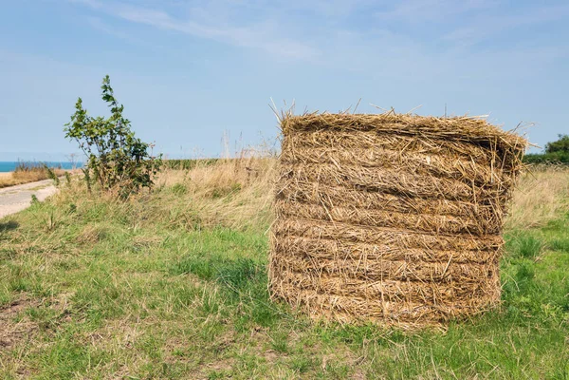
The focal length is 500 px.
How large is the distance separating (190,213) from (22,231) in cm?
232

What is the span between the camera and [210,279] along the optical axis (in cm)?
453

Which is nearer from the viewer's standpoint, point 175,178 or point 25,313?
point 25,313

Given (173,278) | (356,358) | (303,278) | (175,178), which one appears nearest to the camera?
(356,358)

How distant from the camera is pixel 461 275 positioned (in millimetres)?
3529

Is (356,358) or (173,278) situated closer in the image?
(356,358)

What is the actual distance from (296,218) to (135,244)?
321 cm

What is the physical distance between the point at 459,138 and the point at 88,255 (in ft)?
13.9

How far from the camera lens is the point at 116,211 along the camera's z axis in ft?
25.3

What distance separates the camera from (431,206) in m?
3.39

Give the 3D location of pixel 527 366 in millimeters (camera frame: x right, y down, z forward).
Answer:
(1425, 1030, 2922)

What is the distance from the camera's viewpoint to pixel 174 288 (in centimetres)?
415

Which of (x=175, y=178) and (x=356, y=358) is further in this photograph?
(x=175, y=178)

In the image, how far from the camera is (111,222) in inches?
288

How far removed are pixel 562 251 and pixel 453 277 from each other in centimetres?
393

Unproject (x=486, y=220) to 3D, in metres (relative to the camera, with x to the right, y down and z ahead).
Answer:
(1.45, 0.22, 3.58)

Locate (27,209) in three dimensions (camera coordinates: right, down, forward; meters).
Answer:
(-4.82, 0.36, 9.34)

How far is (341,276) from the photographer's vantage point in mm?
3461

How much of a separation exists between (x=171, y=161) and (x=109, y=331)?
1078 centimetres

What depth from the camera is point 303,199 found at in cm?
359

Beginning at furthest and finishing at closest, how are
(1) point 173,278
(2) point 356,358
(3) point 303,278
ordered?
(1) point 173,278, (3) point 303,278, (2) point 356,358

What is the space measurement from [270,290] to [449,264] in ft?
4.47

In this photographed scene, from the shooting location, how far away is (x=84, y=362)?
9.78ft
